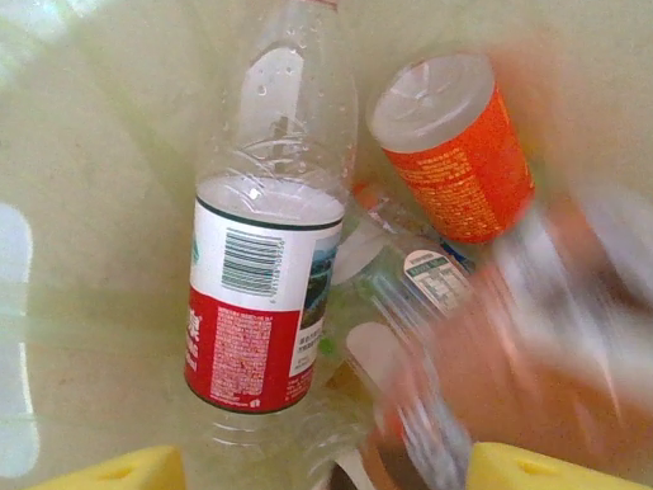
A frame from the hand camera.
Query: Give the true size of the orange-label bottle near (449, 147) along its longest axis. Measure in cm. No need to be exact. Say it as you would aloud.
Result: nine centimetres
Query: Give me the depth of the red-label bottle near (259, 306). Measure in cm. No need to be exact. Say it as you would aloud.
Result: twenty centimetres
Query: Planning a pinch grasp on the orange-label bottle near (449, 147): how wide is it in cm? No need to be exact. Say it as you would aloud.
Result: six centimetres
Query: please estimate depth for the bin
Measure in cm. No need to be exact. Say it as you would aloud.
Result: seventeen centimetres
